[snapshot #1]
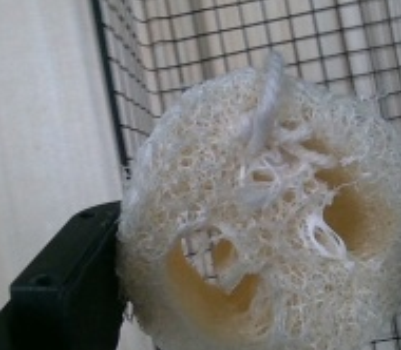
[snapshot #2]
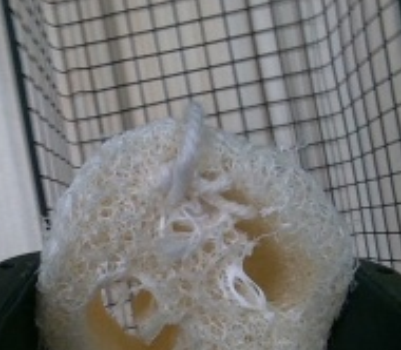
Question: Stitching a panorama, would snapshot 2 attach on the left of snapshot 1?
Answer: no

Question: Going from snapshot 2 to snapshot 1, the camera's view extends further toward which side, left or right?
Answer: left

